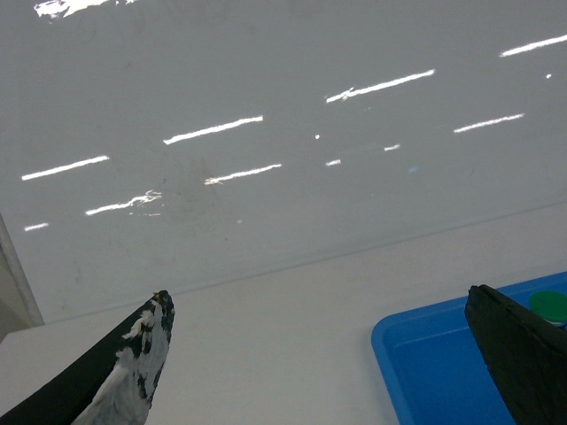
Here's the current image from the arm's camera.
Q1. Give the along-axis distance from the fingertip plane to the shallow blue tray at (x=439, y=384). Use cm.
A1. 16.2 centimeters

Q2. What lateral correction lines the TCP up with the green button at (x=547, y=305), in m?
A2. Right 0.249 meters

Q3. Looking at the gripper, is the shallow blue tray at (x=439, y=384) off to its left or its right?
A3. Right

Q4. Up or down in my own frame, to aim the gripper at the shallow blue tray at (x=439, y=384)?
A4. Down

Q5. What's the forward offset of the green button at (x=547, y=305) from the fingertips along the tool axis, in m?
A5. 0.184 meters

